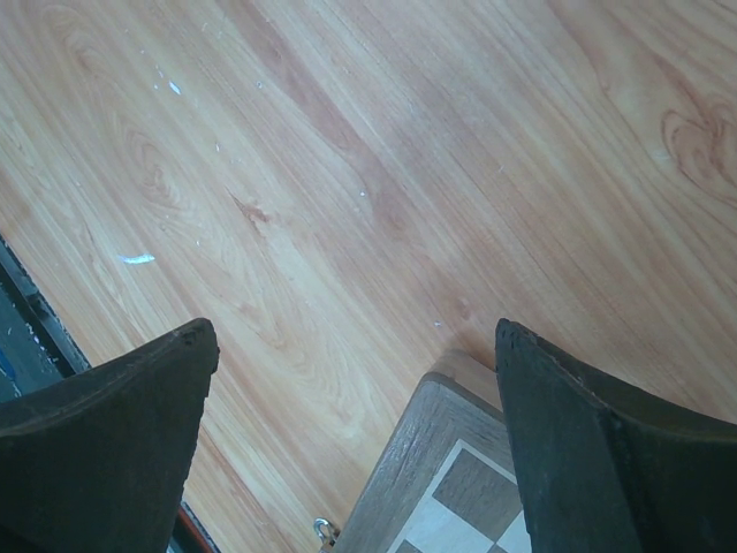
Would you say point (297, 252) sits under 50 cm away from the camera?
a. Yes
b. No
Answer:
a
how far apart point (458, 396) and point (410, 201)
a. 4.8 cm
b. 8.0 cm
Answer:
b
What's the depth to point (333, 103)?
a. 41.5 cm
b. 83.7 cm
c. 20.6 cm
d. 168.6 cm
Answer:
c
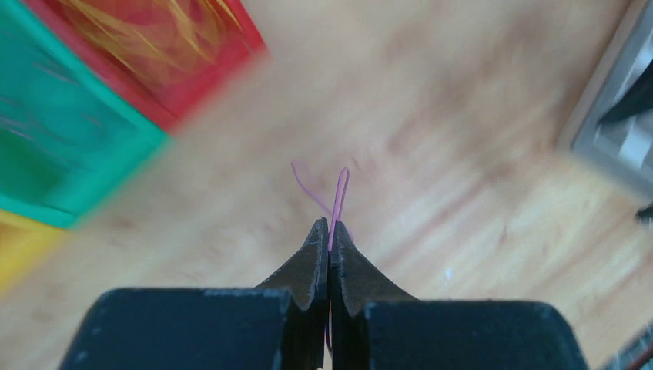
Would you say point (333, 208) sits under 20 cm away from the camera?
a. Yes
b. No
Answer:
b
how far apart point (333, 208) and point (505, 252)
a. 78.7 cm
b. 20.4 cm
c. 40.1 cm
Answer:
b
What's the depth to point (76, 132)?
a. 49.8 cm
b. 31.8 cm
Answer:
b
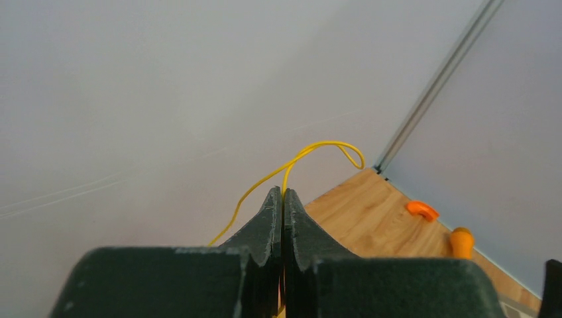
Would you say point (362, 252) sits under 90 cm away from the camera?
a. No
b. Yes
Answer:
b
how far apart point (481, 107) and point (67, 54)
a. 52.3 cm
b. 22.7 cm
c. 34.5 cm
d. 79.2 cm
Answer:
d
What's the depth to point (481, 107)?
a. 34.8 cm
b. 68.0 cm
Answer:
b
